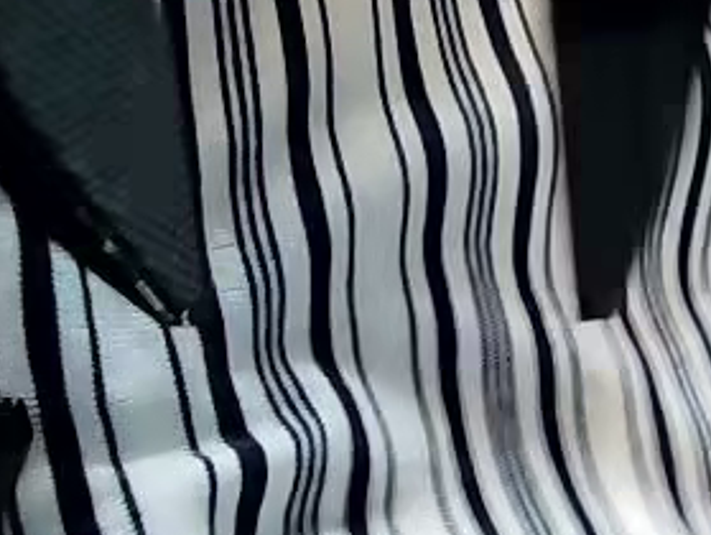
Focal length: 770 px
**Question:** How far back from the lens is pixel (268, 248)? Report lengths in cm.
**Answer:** 11.0 cm

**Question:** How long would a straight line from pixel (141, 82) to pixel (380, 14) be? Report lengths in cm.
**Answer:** 5.2 cm

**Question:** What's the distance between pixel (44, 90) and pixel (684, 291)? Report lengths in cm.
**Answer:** 11.2 cm

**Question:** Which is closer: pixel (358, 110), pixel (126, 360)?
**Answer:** Pixel (126, 360)

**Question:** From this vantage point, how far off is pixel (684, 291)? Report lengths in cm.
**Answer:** 14.2 cm

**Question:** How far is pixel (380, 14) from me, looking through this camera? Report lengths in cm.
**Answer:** 12.6 cm

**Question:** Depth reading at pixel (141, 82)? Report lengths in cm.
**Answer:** 8.6 cm

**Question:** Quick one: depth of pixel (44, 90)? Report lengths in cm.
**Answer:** 8.2 cm

